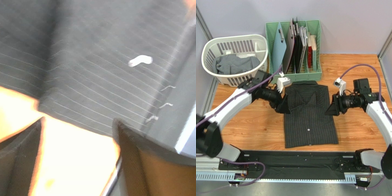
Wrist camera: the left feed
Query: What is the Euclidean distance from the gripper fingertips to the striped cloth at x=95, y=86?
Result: 6.1 in
